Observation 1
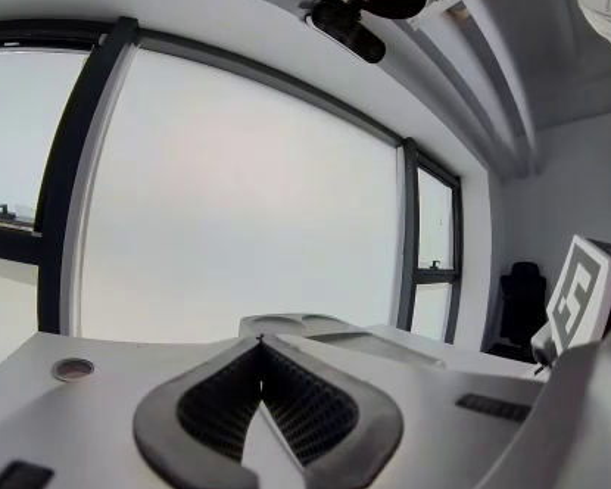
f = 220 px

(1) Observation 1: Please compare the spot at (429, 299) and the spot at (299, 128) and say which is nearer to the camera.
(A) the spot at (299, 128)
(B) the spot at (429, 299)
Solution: A
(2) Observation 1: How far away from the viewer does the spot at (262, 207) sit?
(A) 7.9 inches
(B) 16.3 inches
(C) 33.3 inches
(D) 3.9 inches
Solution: C
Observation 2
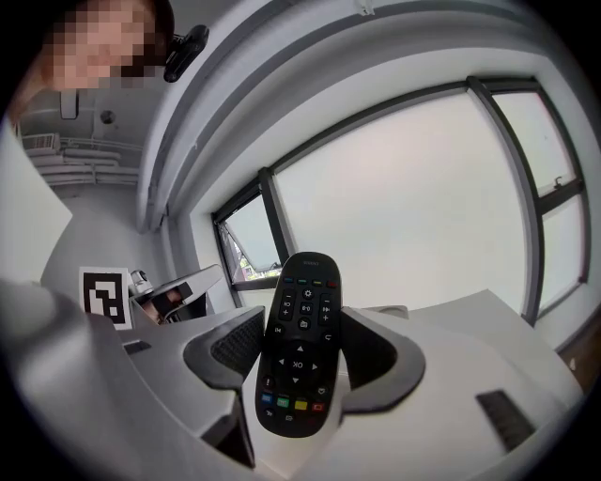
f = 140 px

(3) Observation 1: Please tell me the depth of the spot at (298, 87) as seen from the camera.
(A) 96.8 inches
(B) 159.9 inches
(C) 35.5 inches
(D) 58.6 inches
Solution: C
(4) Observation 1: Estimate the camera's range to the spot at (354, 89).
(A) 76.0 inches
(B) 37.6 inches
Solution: B
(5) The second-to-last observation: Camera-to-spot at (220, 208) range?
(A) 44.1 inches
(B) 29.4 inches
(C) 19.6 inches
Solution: B
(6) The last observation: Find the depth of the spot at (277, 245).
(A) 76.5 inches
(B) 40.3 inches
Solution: B
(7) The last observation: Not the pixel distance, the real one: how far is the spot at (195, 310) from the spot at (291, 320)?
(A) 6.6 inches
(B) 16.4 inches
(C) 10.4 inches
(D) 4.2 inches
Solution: A
